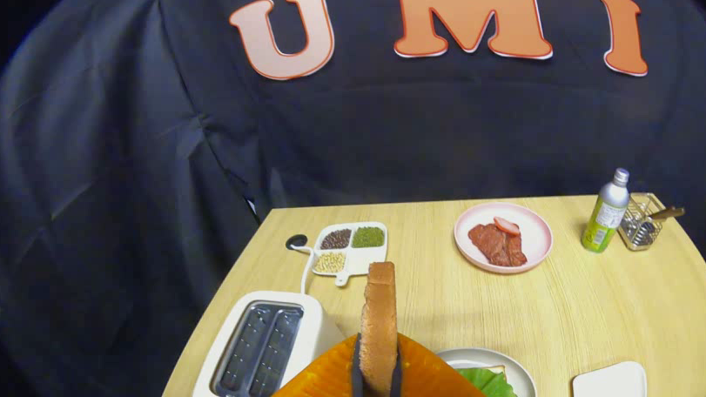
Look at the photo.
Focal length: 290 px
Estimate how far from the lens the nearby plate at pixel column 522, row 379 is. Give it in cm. 24.7
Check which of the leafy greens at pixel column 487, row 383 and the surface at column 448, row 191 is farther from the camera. surface at column 448, row 191
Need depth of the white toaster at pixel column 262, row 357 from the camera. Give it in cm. 23.7
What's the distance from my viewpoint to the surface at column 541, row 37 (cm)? 43.5
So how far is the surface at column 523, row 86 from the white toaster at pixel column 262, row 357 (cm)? 75.3
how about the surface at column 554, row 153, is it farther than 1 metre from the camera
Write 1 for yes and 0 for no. 0
